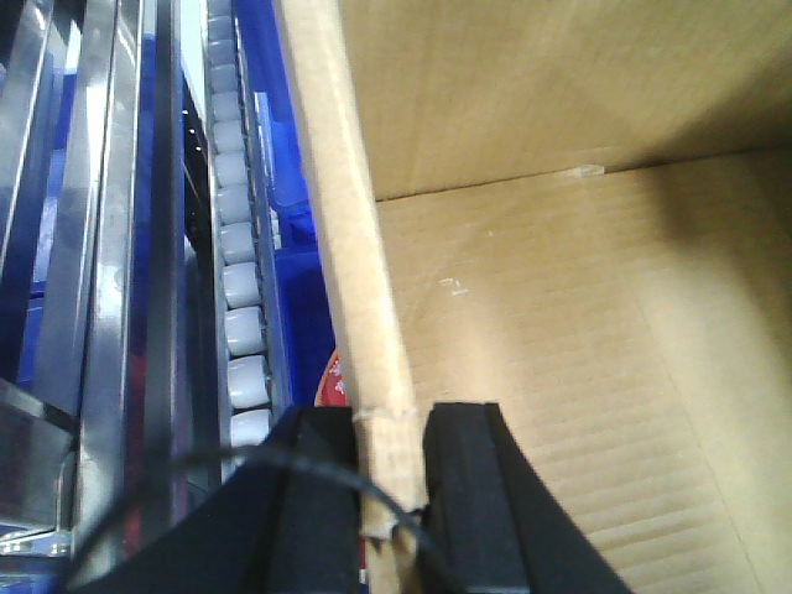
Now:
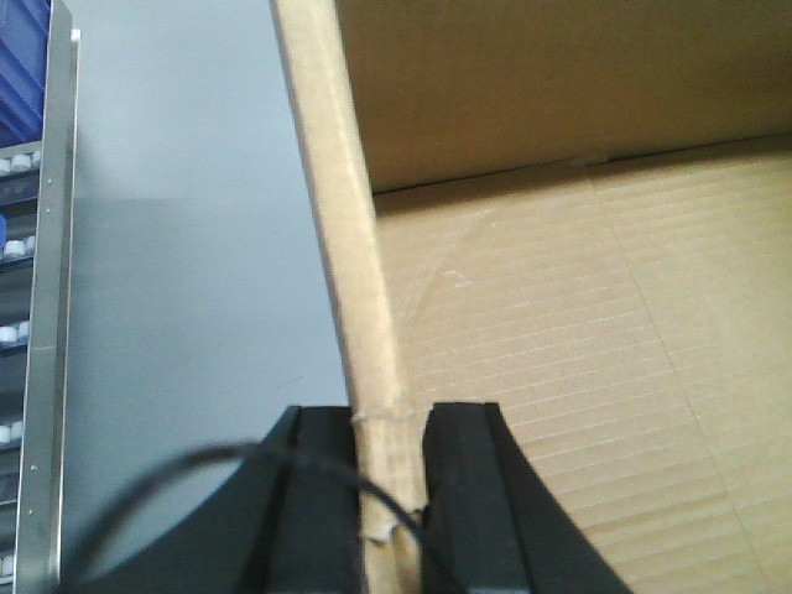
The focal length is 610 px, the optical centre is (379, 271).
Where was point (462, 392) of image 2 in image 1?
[455, 385]
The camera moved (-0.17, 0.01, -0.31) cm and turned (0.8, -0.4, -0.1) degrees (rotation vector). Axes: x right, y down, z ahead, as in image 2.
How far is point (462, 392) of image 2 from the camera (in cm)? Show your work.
In image 1: (455, 385)
Lens distortion: small
With the camera's turn undone = (455, 385) rotated by (-0.8, 0.4, 0.1) degrees = (459, 394)
Shift in x = 459 - 462 = -3 px, too small to triangulate
Depth: about 29.7 cm
